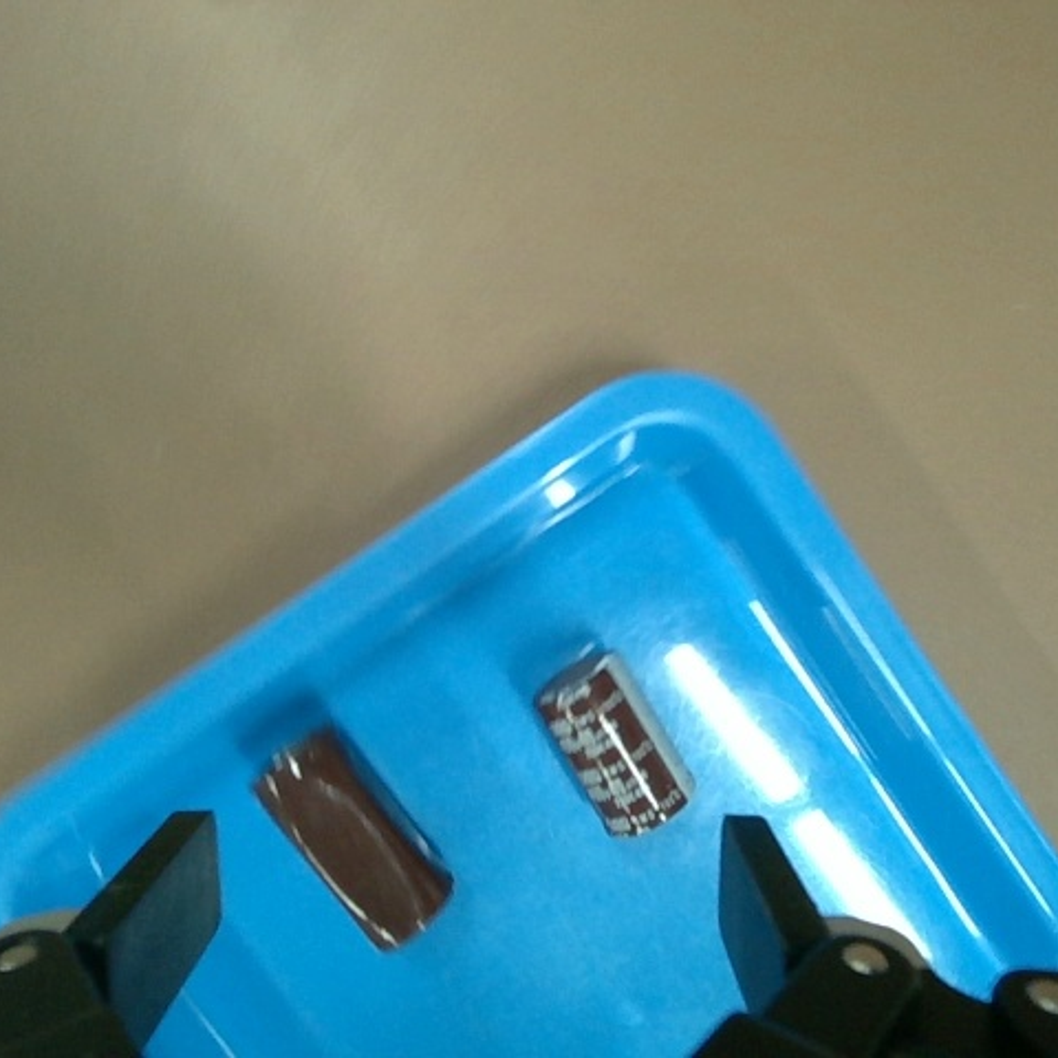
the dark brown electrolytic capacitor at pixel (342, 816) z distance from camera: 23 centimeters.
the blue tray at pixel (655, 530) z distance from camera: 26 centimeters.
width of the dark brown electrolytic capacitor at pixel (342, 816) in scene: 3 centimeters.
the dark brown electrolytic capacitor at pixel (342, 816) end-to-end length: 6 centimeters.
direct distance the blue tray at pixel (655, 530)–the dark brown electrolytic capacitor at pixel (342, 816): 12 centimeters.
